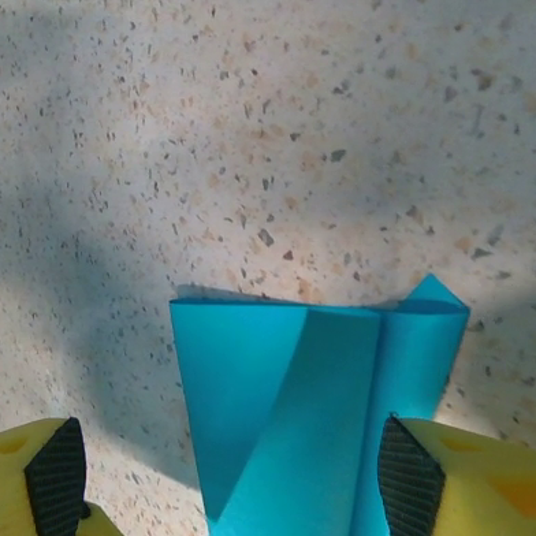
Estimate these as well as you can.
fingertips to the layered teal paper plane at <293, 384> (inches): 1.4
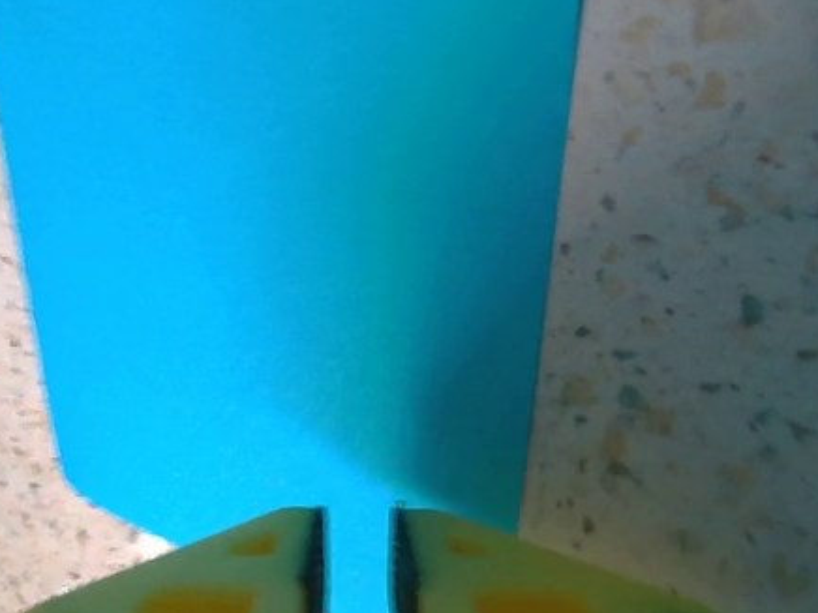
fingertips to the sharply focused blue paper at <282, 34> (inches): 2.5
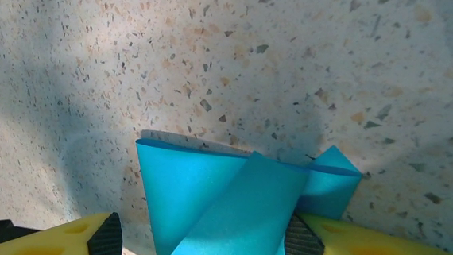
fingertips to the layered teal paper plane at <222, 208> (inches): 0.4
